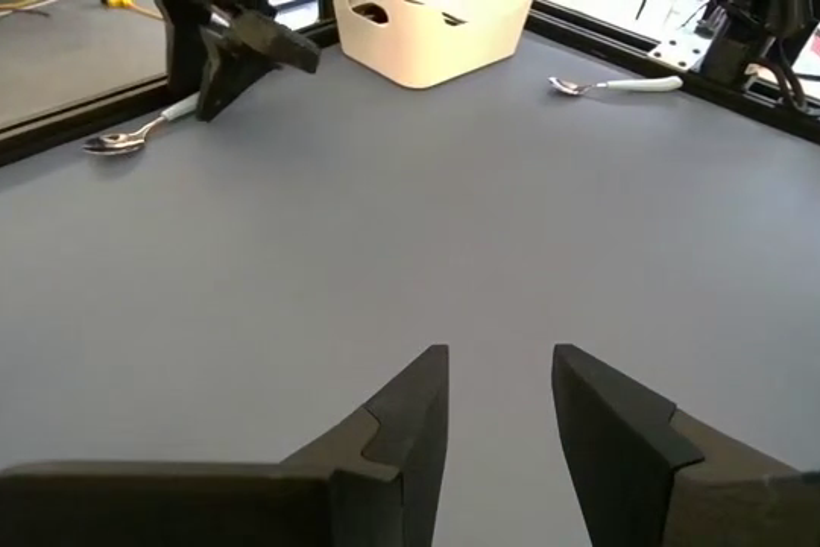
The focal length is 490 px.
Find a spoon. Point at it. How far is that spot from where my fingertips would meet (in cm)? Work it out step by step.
Where the fingertips would meet: pixel (499, 364), depth ≈ 11.0 cm
Spoon: pixel (117, 143), depth ≈ 36.0 cm
Forward = object depth - fingertip depth = 36.0 - 11.0 = 25.0 cm
Right of the fingertips ≈ -25.9 cm
Down from the fingertips ≈ -11.9 cm
Straight-line distance = sqrt(forward^2 + right^2 + down^2) = sqrt(25.0^2 + (-25.9)^2 + (-11.9)^2) = 37.9 cm
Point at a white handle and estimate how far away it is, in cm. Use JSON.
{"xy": [659, 84], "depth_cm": 53.5}
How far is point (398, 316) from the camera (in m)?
0.293
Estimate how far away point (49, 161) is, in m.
0.346
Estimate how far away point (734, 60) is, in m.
0.519
